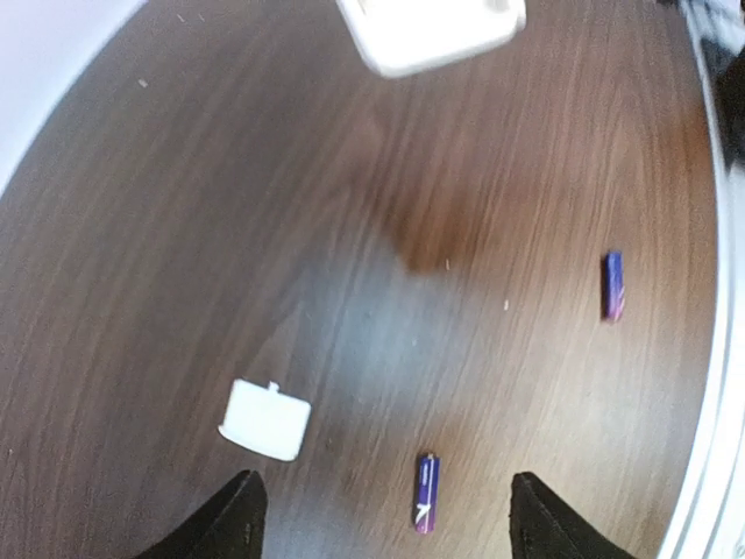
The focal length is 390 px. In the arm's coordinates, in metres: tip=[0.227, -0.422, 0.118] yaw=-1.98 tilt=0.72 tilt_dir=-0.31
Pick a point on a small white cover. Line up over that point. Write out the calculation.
Small white cover: at (264, 419)
Where the gripper would land: (405, 447)
Error right in the image ~ -0.081 m
Error up in the image ~ 0.013 m
Image right, in the arm's axes = (cos(yaw), sin(yaw)) = (cos(-1.98), sin(-1.98)) = (-0.398, -0.917)
Image up, in the arm's axes = (-sin(yaw), cos(yaw)) = (0.917, -0.398)
Move = error right * image right + error up * image up = -0.081 * (-0.398, -0.917) + 0.013 * (0.917, -0.398) = (0.044, 0.069) m
Target = tip + move = (0.227, -0.422) + (0.044, 0.069) = (0.271, -0.353) m
Distance to move = sqrt(0.044**2 + 0.069**2) = 0.082 m
Lined up before the move (within 0.02 m)? 0.082 >= 0.02, so no
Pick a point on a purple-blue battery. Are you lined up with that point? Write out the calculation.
Purple-blue battery: at (427, 482)
Where the gripper would land: (405, 447)
Error right in the image ~ 0.012 m
Error up in the image ~ -0.020 m
Image right, in the arm's axes = (cos(yaw), sin(yaw)) = (cos(-1.98), sin(-1.98)) = (-0.398, -0.917)
Image up, in the arm's axes = (-sin(yaw), cos(yaw)) = (0.917, -0.398)
Move = error right * image right + error up * image up = 0.012 * (-0.398, -0.917) + (-0.020) * (0.917, -0.398) = (-0.023, -0.003) m
Target = tip + move = (0.227, -0.422) + (-0.023, -0.003) = (0.204, -0.425) m
Distance to move = sqrt((-0.023)**2 + (-0.003)**2) = 0.023 m
Lined up (within 0.02 m)? 0.023 >= 0.02, so no
